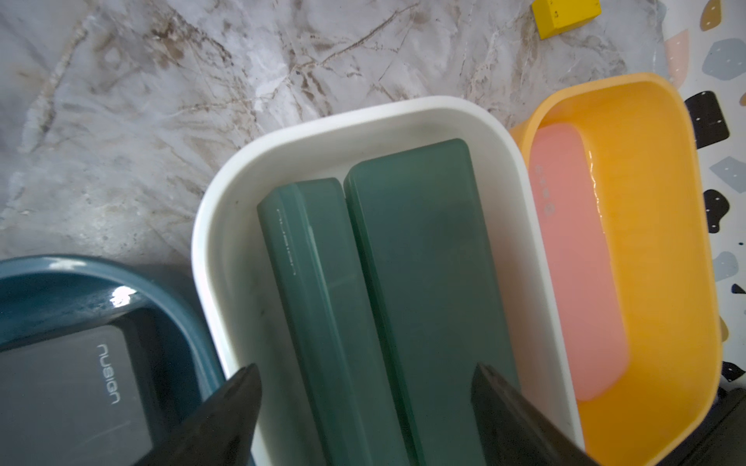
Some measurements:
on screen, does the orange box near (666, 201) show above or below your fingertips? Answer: above
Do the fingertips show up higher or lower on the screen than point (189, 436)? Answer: higher
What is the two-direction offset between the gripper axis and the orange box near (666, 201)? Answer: right by 23.3 centimeters and up by 1.6 centimeters
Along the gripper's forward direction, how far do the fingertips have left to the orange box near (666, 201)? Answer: 13.2 centimeters
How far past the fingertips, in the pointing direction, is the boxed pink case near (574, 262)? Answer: 11.9 centimeters
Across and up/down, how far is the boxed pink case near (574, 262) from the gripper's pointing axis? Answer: right by 16.7 centimeters and down by 2.8 centimeters
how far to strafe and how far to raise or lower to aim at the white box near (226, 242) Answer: left by 6.3 centimeters and up by 3.2 centimeters
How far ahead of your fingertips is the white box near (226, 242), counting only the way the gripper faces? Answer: 3.8 centimeters
